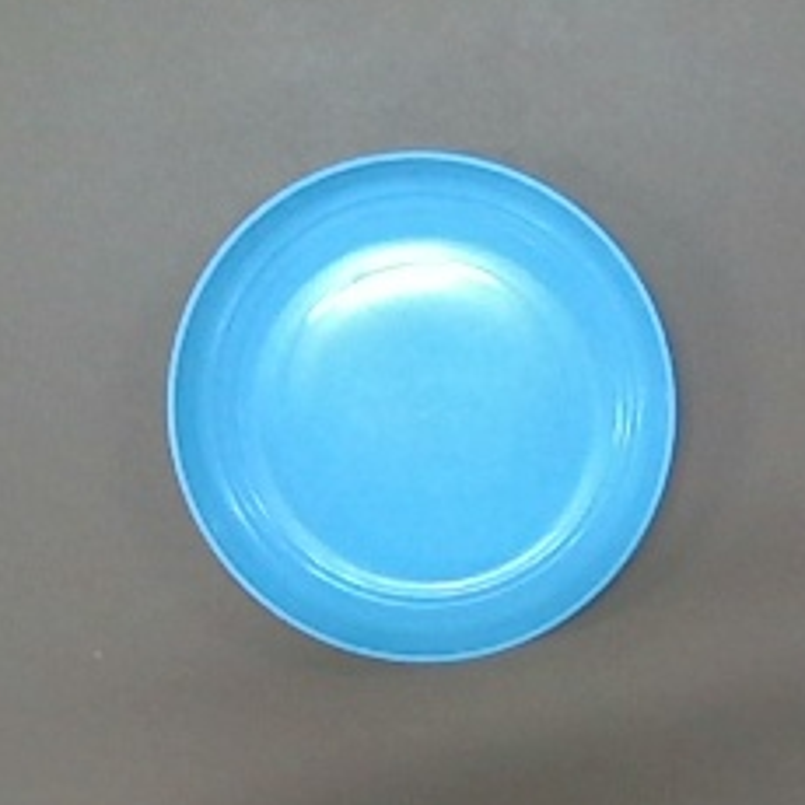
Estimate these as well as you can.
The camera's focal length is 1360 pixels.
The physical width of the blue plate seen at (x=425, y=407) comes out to 20 cm.
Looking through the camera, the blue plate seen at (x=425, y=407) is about 55 cm away.
